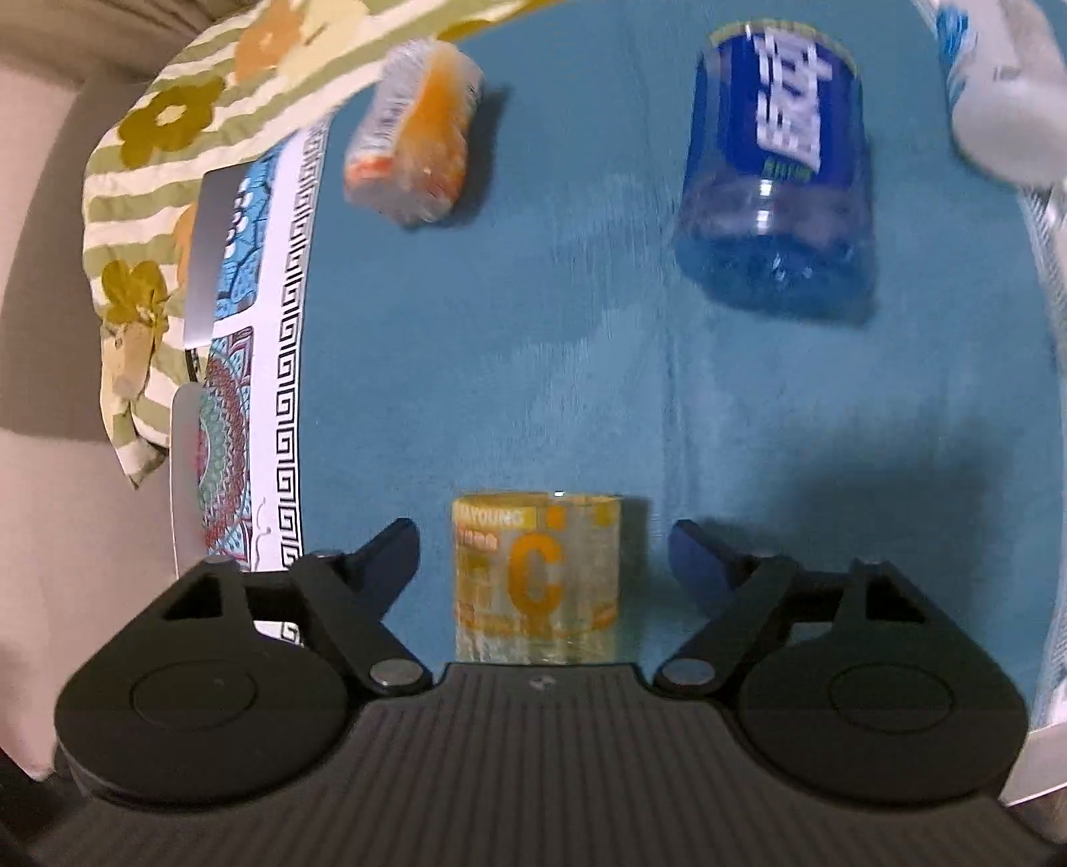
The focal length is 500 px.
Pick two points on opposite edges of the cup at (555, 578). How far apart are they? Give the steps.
Physical span ≈ 5.3 cm
Endpoints: (455, 578), (618, 578)
Span in pixels = 618 - 455 = 163 px
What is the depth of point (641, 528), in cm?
18.6
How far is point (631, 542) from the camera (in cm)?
18.7
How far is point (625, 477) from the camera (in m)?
0.191
